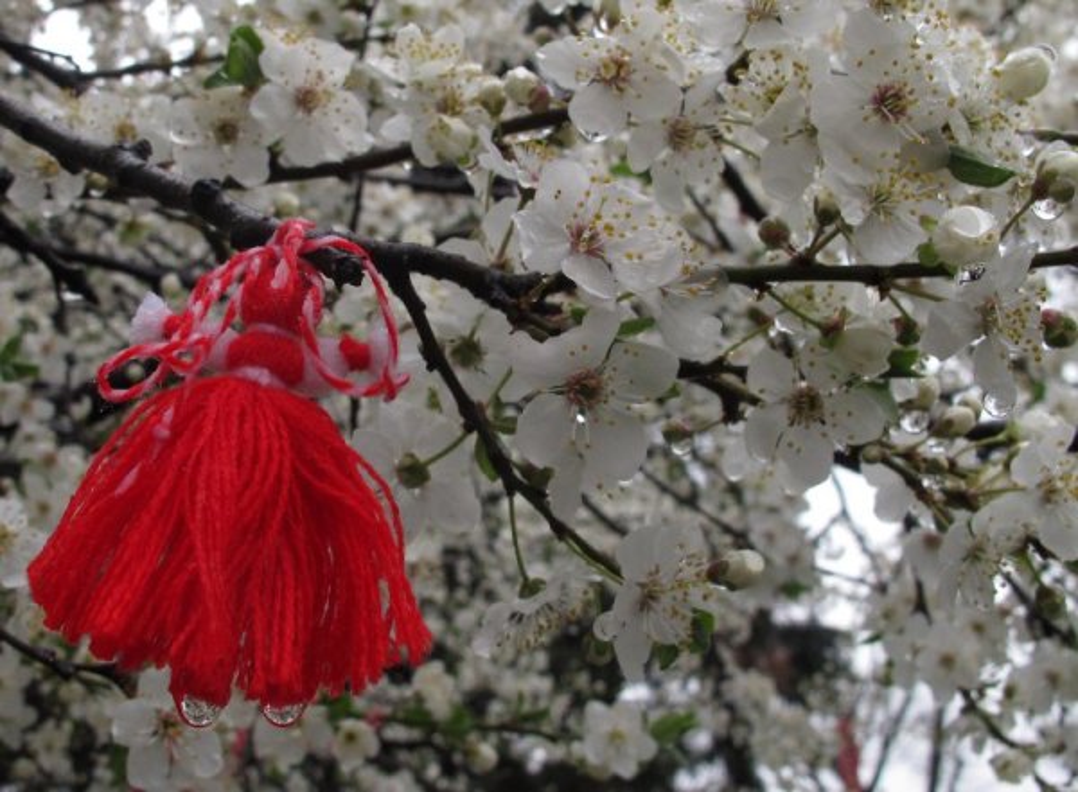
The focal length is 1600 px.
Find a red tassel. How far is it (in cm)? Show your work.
Pixel: (238, 518)
Endpoints: (209, 722), (252, 252)
Apparent span = √((252 − 209)² + (722 − 252)²) = 472 px
Actual span ≈ 5.7 cm
Distance = focal length × actual span / apparent span = 1600 × 5.7 / 472 = 19.3 cm
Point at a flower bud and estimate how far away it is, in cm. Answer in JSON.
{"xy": [965, 236], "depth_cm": 22.8}
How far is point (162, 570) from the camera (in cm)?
18.6
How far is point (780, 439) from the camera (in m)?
0.263
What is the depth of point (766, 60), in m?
0.258
